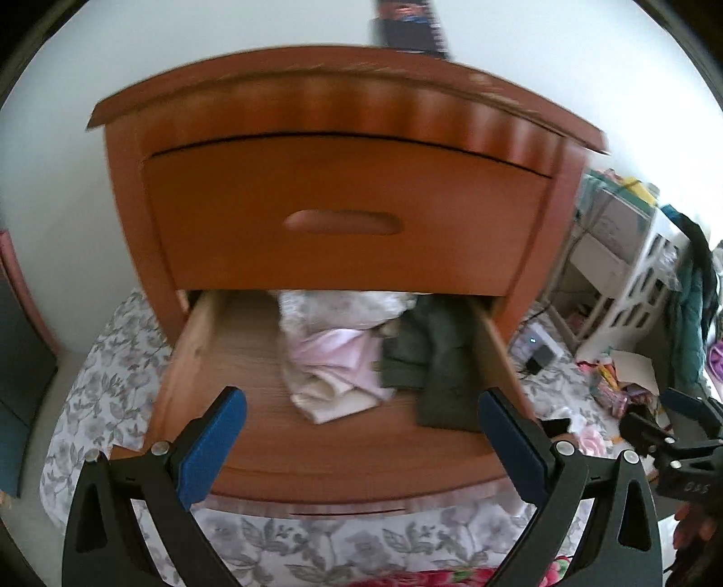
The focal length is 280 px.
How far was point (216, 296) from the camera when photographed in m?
0.343

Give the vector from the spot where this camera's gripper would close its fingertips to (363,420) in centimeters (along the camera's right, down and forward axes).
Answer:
(0.2, 8.3, 14.8)

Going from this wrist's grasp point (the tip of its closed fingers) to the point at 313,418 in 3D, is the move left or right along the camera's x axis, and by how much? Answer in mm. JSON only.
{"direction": "left", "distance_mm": 47}

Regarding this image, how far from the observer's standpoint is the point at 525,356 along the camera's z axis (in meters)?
0.576

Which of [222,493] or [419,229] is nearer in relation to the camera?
[222,493]

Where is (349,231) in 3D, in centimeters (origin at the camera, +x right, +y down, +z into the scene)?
(-0.9, -6.6, 22.9)

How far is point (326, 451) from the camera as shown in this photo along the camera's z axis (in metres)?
0.252

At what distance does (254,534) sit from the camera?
0.283 metres

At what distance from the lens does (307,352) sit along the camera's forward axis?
0.271 meters

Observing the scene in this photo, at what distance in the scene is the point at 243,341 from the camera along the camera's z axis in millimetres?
343

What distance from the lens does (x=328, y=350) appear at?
276 millimetres

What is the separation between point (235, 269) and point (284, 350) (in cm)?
13.1

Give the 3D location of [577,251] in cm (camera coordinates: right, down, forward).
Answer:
(62.0, -16.5, 60.7)

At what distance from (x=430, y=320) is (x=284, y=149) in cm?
23.7

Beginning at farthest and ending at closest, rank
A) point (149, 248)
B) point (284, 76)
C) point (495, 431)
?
point (149, 248) → point (284, 76) → point (495, 431)

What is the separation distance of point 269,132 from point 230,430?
19.2 cm

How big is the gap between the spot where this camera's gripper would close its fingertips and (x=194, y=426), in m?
0.078

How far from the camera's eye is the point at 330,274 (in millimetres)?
257

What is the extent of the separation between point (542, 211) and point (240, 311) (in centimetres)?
39.9

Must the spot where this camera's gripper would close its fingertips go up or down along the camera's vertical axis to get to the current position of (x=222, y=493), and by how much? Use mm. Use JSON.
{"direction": "down", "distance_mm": 98}

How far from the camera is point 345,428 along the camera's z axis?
27.1 cm

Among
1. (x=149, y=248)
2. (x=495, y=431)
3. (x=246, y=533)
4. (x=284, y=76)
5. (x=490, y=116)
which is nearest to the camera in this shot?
(x=495, y=431)

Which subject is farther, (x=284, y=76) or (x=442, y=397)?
(x=442, y=397)

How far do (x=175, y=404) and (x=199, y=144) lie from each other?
0.783 feet

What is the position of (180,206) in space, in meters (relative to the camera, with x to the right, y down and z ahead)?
(-0.158, -0.091, 0.195)

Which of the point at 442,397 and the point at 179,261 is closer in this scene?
the point at 179,261

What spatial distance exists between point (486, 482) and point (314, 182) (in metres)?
0.265
